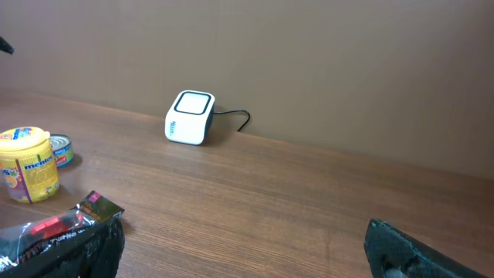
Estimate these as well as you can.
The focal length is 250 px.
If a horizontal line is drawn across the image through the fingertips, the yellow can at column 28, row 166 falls above it.
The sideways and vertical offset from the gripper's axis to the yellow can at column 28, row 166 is 28 cm to the left and 9 cm down.
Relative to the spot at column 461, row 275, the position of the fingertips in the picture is higher.
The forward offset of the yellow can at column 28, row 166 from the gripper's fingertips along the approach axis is 20 cm.
